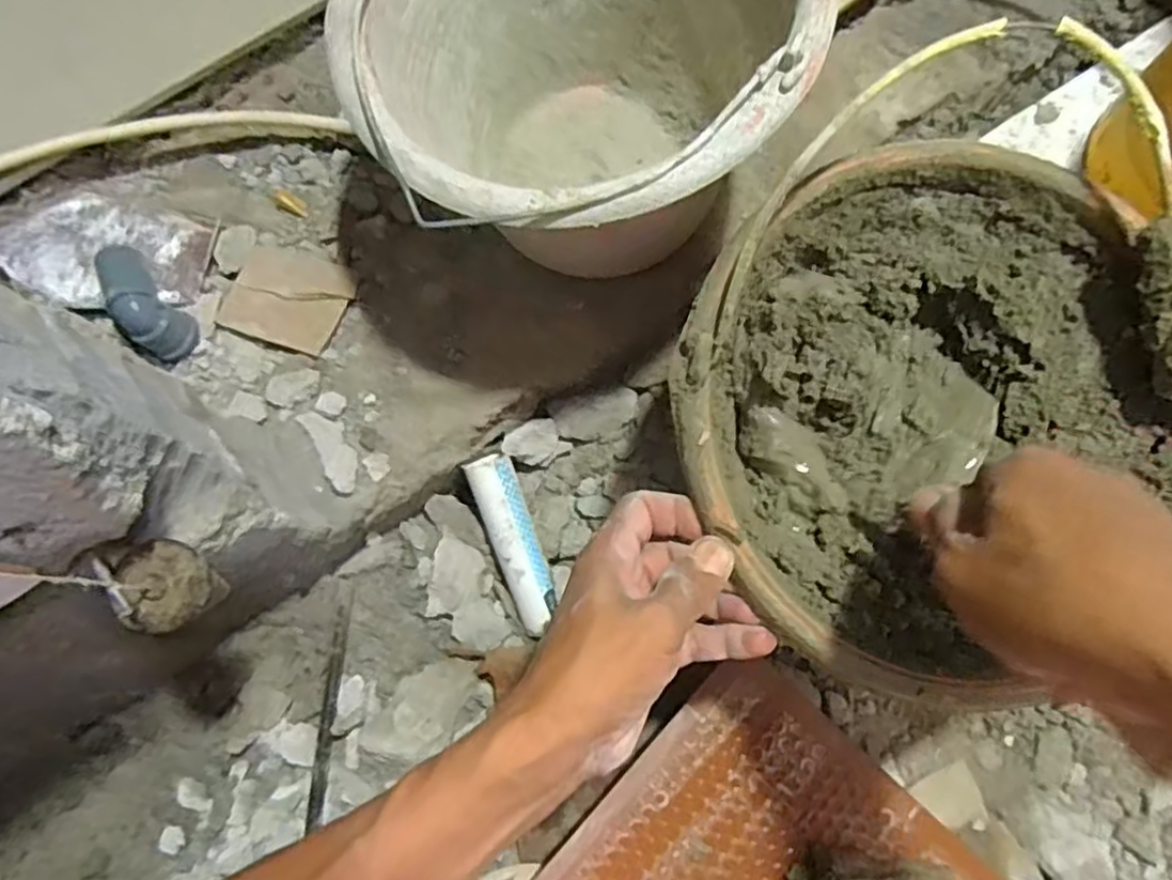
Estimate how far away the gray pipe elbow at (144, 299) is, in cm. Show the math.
Edge pixels: (97, 252), (184, 360)
True size ≈ 8.7 cm
Size in pixels = √((184 - 97)² + (360 - 252)²) = 139 px
Focal length ≈ 740 px
Depth = focal length · true size / size in pixels = 740 · 8.7 / 139 = 46.3 cm
